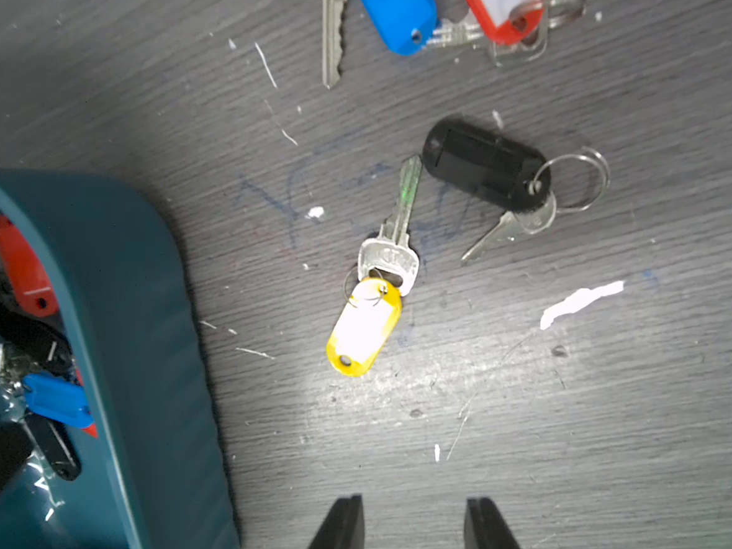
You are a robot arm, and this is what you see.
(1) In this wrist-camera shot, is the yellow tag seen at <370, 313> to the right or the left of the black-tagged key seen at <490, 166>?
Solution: Left.
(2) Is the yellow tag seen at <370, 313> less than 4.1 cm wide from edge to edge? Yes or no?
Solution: Yes.
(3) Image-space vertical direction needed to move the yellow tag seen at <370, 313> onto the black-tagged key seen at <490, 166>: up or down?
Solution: Up.
